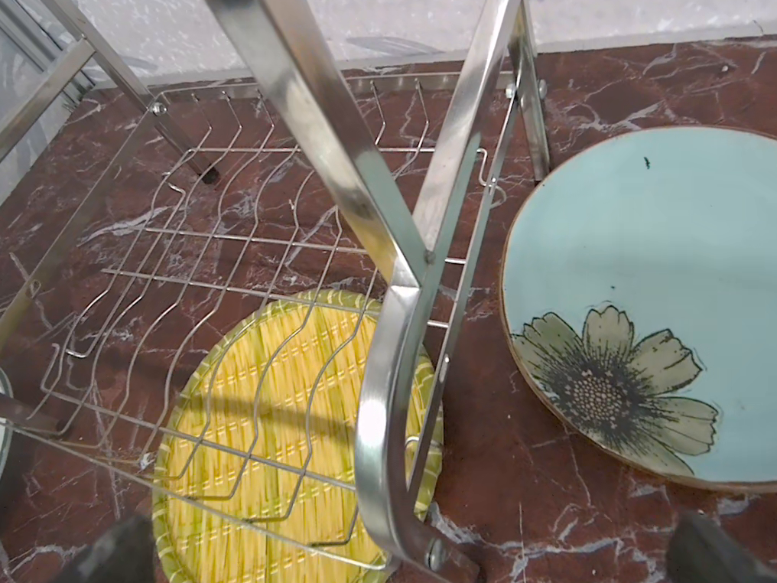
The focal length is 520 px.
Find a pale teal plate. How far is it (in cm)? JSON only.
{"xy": [722, 291], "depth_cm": 27.9}
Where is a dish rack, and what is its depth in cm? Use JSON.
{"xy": [329, 180], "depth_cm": 13.2}
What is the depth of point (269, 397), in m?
0.33
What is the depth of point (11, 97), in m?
0.67
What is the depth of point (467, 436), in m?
0.29
